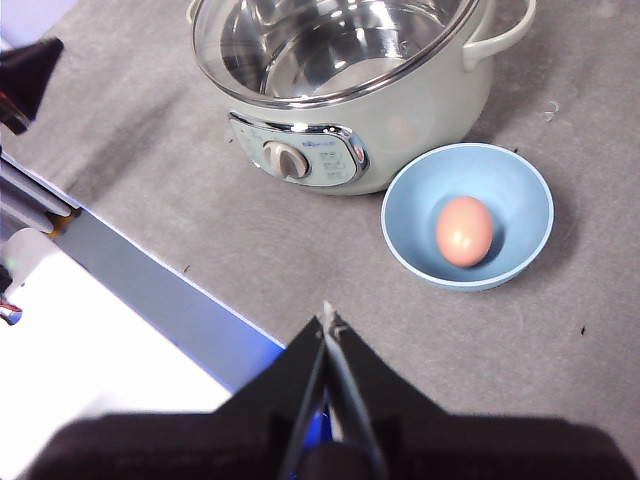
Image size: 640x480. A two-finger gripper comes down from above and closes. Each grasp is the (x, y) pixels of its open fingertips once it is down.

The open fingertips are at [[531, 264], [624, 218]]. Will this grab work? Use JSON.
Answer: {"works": false, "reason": "finger_hits_object"}

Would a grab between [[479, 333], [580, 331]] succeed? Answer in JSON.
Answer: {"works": false, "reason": "misses"}

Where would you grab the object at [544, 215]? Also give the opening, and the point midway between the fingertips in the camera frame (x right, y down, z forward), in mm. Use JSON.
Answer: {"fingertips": [[473, 228], [563, 225]], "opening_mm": 63, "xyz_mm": [143, -9, 343]}

